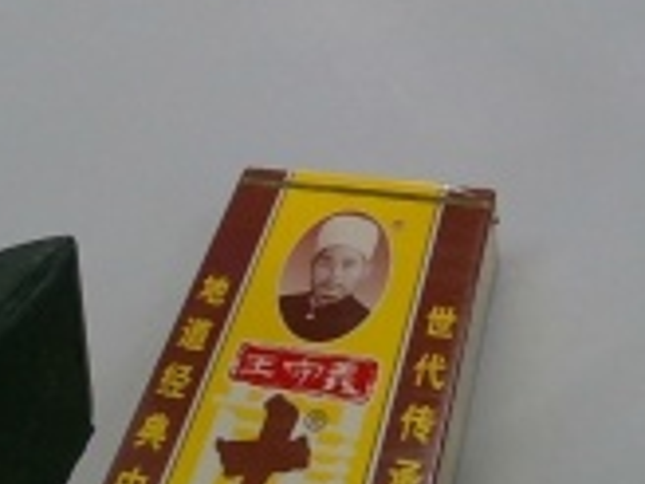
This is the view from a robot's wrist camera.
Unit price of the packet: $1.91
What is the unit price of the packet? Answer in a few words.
$1.91

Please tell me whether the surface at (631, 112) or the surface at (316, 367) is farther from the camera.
surface at (631, 112)

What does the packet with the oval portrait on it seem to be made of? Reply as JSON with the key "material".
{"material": "cardboard"}

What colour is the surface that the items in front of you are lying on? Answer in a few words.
Light grey

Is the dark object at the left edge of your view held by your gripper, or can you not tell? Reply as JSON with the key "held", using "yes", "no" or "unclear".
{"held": "unclear"}

